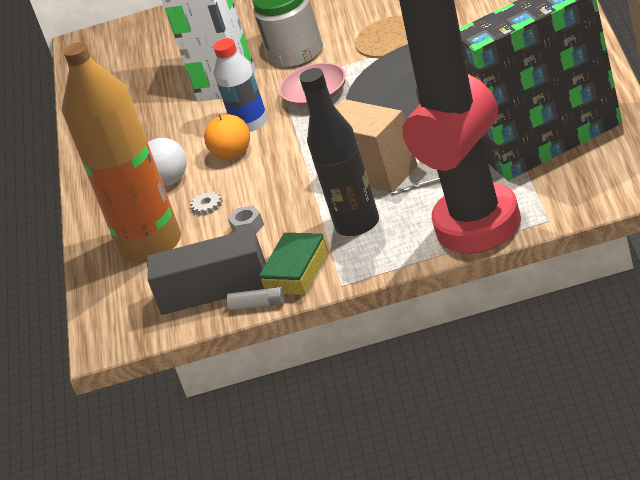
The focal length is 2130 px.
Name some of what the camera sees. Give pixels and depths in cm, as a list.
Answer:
- block (205,271): 267.0 cm
- nut (245,219): 281.6 cm

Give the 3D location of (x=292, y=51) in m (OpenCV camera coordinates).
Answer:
(-0.040, -0.272, 3.075)

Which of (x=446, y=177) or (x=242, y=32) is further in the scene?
(x=242, y=32)

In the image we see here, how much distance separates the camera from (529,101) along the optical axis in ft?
8.840

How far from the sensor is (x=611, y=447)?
3.424 m

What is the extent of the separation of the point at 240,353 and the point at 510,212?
1213mm

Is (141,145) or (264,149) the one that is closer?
(141,145)

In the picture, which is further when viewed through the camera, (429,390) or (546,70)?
(429,390)

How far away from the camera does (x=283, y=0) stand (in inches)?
119.82

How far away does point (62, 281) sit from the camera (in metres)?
4.185

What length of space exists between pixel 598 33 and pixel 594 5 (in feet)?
0.134

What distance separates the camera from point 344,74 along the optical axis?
299.9cm

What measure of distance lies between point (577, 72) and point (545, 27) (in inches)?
3.46

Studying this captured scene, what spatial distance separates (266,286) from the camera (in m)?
2.674

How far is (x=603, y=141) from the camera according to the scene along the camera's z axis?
2756mm

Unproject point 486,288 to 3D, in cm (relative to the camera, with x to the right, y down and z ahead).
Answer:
(29.3, 8.5, 374.8)

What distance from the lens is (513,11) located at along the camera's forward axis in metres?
2.671

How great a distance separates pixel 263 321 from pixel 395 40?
0.609 m
